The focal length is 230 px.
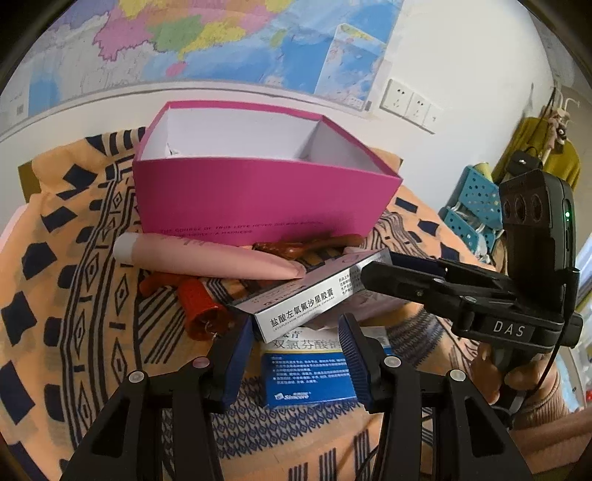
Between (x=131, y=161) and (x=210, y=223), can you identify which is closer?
(x=210, y=223)

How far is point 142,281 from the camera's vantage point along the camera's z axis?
173 millimetres

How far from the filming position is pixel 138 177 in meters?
0.139

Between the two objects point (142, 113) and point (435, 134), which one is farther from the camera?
point (435, 134)

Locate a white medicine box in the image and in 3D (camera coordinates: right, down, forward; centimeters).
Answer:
(303, 303), at (0.4, 2.5, 13.0)

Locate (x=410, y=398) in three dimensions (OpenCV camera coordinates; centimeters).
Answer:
(3.6, 4.4, 5.6)

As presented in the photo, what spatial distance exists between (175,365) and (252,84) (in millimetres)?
444

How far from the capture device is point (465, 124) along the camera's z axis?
1.743ft

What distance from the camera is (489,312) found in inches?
3.02

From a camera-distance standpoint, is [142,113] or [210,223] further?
[142,113]

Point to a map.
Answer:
[184,40]

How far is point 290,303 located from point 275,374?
0.181 feet

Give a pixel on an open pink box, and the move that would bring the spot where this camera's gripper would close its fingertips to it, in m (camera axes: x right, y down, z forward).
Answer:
(258, 199), offset (-0.035, -0.091, 0.075)

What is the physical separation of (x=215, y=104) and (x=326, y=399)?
41.9 cm

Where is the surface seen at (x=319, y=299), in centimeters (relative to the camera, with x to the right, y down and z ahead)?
(1.4, 2.3, 13.6)

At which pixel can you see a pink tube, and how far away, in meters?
(207,259), 0.169 meters

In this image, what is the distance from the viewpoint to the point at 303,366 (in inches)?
5.81

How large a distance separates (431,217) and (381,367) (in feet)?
1.647

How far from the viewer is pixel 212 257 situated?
17.1 cm

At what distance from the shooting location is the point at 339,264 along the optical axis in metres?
0.164

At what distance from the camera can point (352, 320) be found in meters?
0.109
